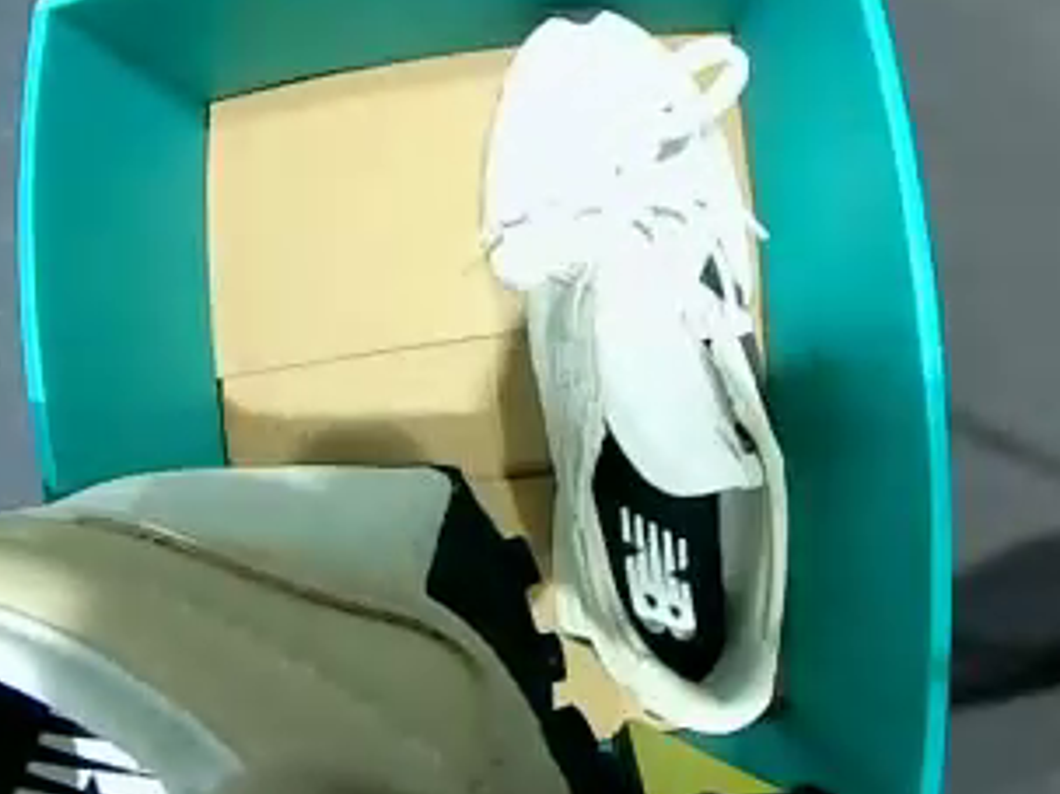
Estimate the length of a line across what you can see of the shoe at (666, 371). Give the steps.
Actual size ≈ 8.1 cm
Endpoints: (535, 383), (758, 363)
Apparent size = √((758 - 535)² + (383 - 363)²) = 224 px
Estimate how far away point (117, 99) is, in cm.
23.5
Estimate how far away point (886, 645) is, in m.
0.26
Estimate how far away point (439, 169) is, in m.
0.33
